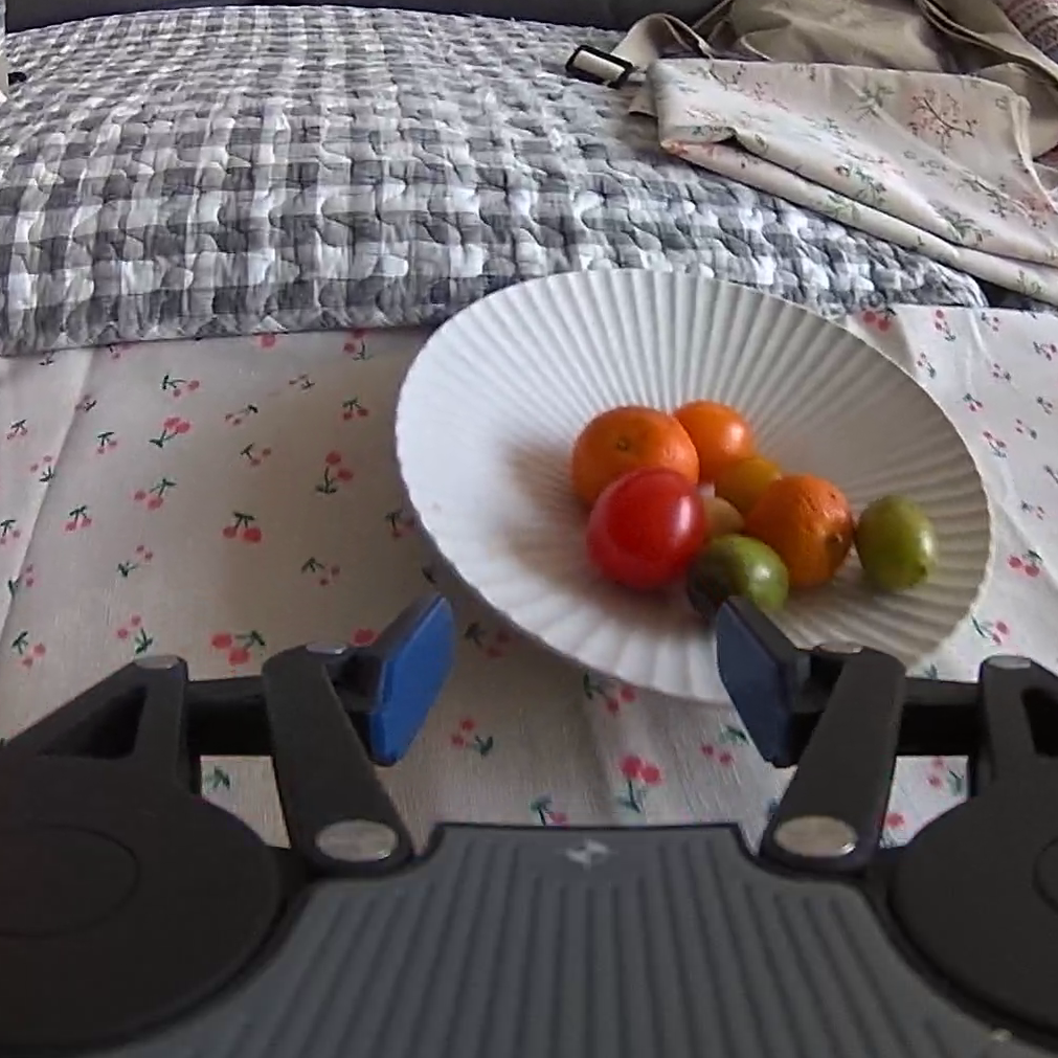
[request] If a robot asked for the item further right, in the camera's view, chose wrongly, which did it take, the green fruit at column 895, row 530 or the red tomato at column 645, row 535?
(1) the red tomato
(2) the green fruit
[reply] (1) the red tomato
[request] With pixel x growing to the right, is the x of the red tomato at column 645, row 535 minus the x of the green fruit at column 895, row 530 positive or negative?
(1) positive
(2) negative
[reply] (2) negative
